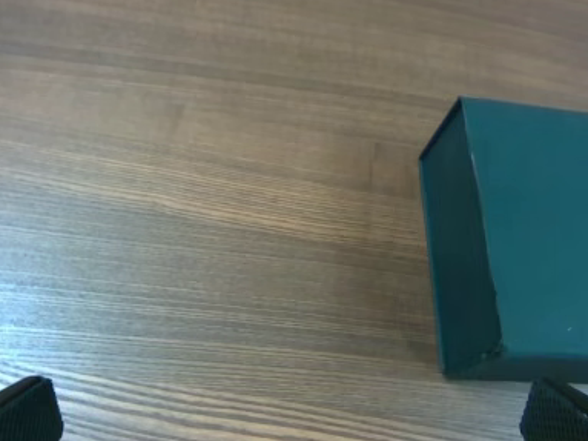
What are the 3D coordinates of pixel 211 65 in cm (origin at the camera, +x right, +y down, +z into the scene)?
(-7.2, -13.5, 43.6)

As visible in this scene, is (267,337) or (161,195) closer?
(267,337)

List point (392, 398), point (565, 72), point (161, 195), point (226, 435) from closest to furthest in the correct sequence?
point (226, 435) < point (392, 398) < point (161, 195) < point (565, 72)

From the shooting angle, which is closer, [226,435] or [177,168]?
[226,435]

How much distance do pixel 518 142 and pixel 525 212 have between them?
56 millimetres

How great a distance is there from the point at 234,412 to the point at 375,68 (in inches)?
12.76

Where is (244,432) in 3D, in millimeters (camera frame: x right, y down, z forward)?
(-31, 132, 309)

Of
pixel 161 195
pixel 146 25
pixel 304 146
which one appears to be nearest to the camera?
pixel 161 195

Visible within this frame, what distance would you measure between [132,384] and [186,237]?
10.6cm

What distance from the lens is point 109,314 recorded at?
12.92 inches

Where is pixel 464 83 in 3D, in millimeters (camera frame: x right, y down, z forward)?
(162, -130, 474)

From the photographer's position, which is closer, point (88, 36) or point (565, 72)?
point (88, 36)

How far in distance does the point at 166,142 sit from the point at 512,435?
1.079 ft

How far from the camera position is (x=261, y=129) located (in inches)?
16.30

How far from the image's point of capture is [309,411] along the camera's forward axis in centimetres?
32.0

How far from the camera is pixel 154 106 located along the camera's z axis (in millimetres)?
408

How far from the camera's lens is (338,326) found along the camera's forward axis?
0.348m

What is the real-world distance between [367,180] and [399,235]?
2.09 inches

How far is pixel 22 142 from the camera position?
0.375 m

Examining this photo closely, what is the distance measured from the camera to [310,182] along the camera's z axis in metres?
0.398

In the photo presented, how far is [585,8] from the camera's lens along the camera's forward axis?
555 millimetres

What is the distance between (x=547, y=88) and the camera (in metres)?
0.489

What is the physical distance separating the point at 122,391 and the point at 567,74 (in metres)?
0.501
